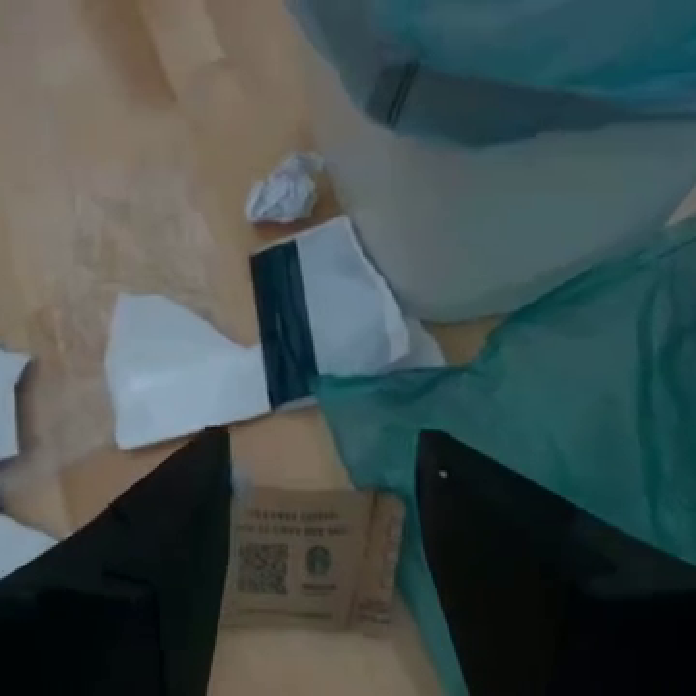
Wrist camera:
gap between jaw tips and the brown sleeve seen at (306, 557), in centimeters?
19 cm
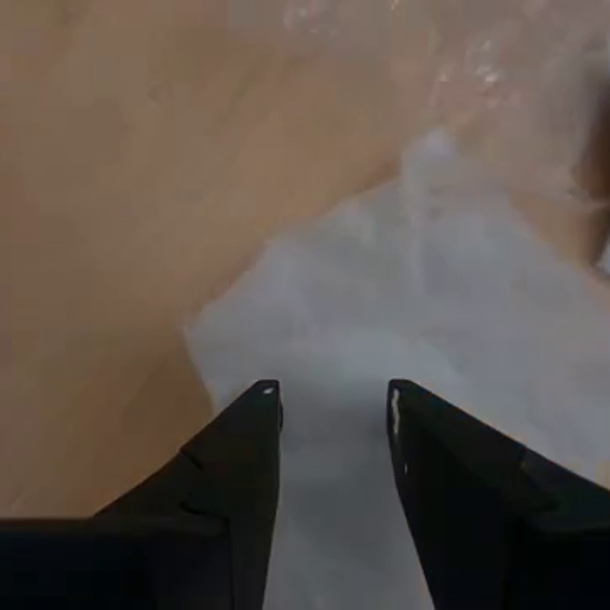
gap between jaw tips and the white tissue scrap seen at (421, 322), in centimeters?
3 cm
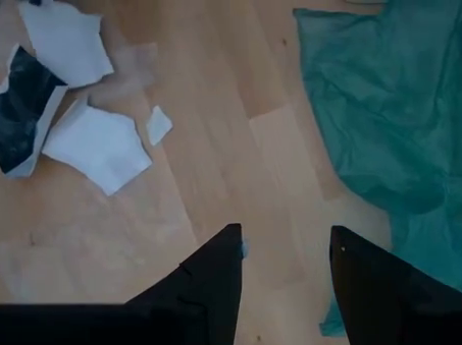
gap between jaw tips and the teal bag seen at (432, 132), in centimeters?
25 cm
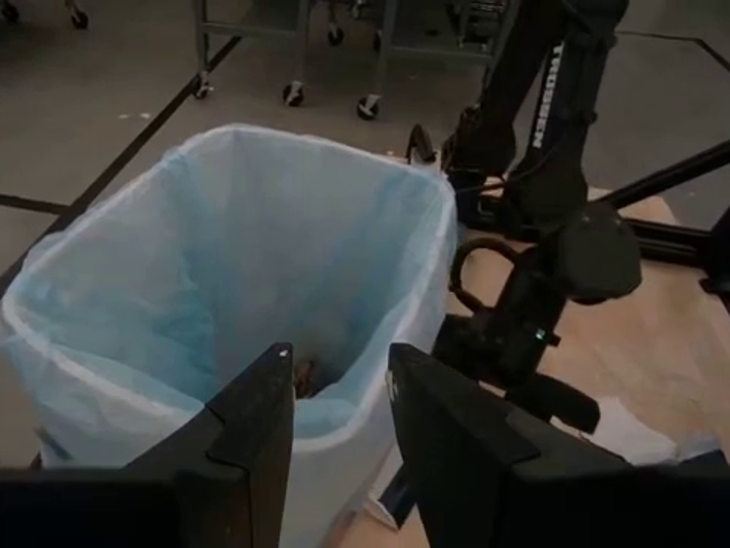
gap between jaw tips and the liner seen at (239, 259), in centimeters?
27 cm
